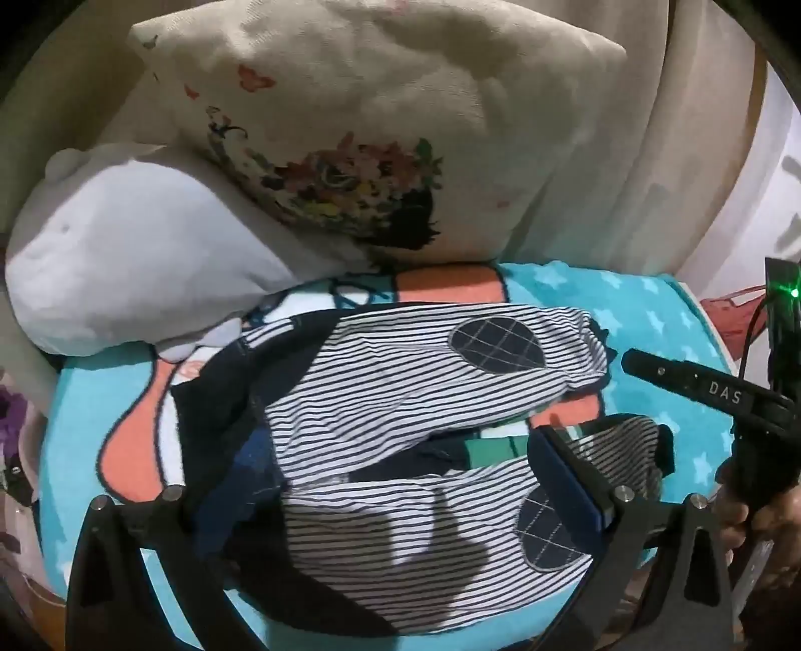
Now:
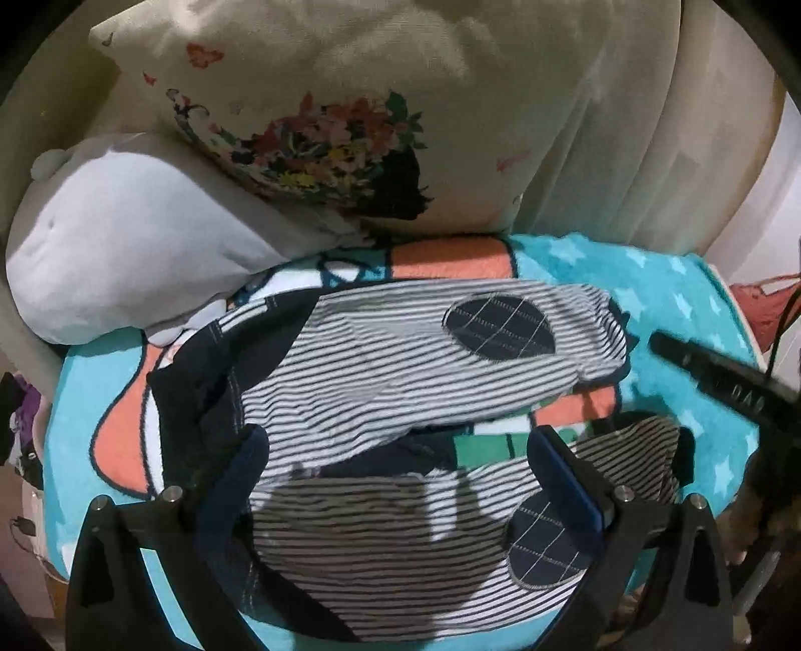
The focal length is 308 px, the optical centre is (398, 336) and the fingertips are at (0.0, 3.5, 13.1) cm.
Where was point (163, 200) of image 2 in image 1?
[189, 216]
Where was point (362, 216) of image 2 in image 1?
[372, 245]
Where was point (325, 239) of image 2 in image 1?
[336, 264]
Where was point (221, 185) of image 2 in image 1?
[245, 206]
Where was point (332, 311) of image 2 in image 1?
[350, 331]
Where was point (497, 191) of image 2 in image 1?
[492, 225]
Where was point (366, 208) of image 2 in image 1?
[380, 237]
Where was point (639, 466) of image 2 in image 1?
[625, 460]
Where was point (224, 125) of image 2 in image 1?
[260, 150]
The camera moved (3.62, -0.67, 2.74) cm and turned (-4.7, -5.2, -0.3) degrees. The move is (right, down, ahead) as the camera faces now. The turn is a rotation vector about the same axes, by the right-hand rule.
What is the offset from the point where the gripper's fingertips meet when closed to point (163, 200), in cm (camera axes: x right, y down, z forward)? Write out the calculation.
In image 1: (189, 216)
Lens distortion: too large to triangulate
Estimated depth: about 17.0 cm
Right of the camera: about -18.3 cm
Down from the camera: about -10.7 cm
Offset = (right, down, depth) - fingertips = (-18.3, -10.7, 17.0) - (0.0, 3.5, 13.1) = (-18.3, -14.2, 3.9) cm
Would the fingertips close on that exact spot? no
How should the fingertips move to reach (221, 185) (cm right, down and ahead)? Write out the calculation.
In image 1: (245, 206)
Lens distortion: too large to triangulate
Estimated depth: about 20.4 cm
Right of the camera: about -14.8 cm
Down from the camera: about -12.7 cm
Offset = (right, down, depth) - fingertips = (-14.8, -12.7, 20.4) - (0.0, 3.5, 13.1) = (-14.8, -16.2, 7.3) cm
Would the fingertips close on that exact spot? no
